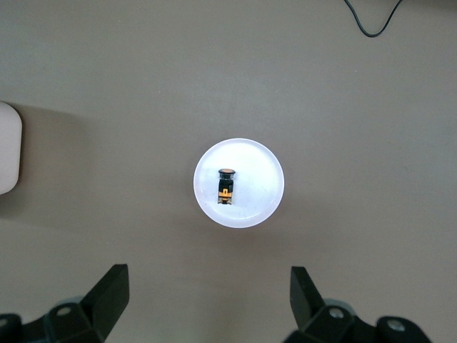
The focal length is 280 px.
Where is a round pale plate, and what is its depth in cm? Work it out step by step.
Pixel: (259, 176)
Opposite edges: (193, 182), (283, 182)
Size in the image = 283 − 193 = 90 px
True size ≈ 18.6 cm
Distance from the camera = focal length × true size ÷ size in the image = 280 × 18.6 ÷ 90 = 57.9 cm
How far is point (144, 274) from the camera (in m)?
0.620
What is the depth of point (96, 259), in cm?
62.2
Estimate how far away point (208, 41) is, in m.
0.556
